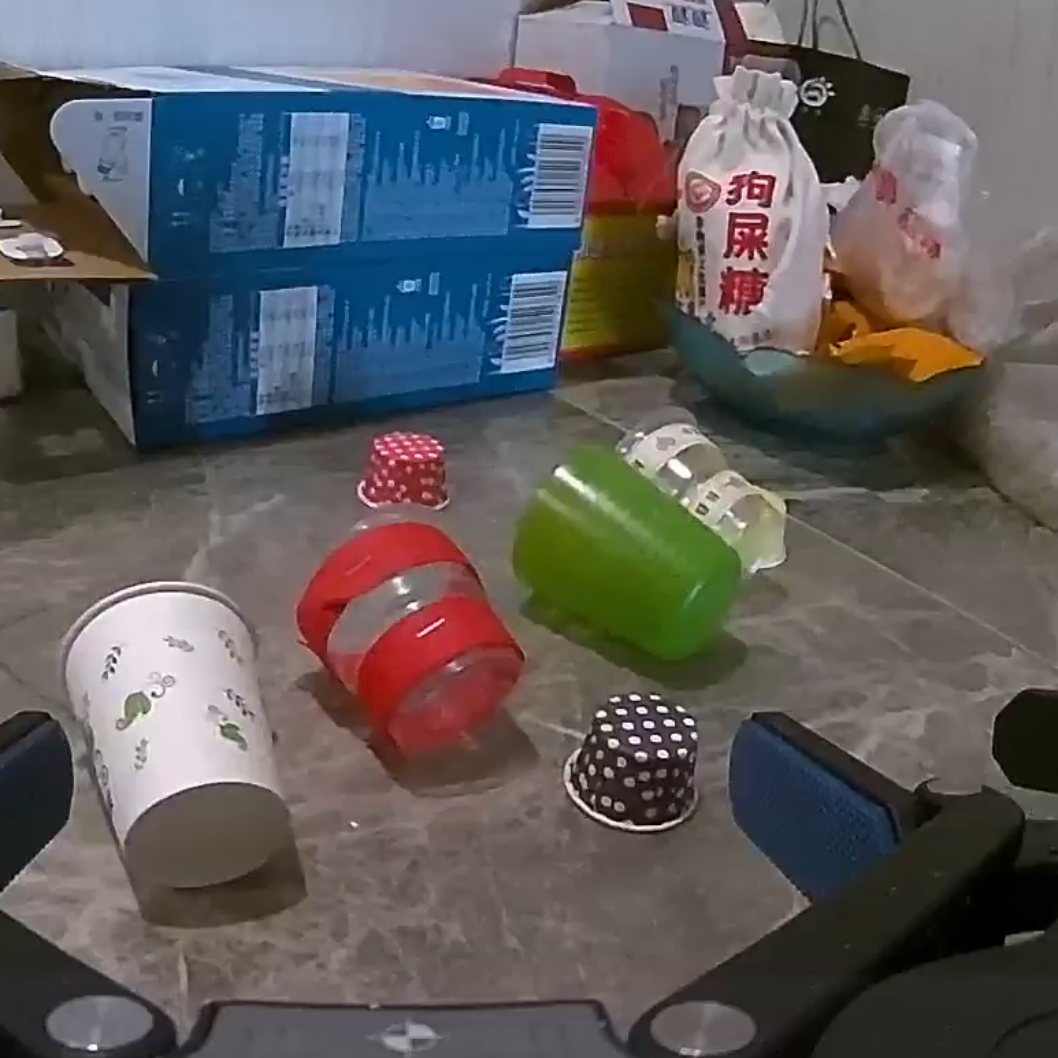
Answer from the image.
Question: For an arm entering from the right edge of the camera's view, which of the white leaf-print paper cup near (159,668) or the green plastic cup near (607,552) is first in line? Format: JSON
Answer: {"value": "the green plastic cup"}

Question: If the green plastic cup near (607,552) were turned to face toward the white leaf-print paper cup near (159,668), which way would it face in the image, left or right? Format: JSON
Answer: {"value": "left"}

